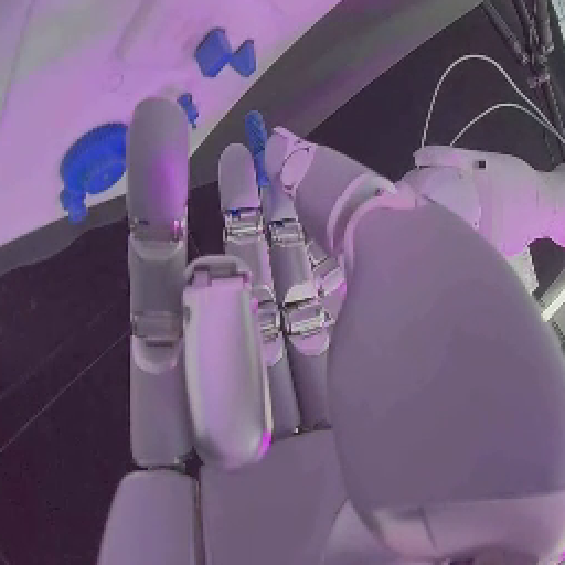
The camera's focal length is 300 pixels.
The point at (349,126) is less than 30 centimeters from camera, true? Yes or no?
no
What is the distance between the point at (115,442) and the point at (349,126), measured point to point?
0.86 meters
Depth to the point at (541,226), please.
0.28 meters
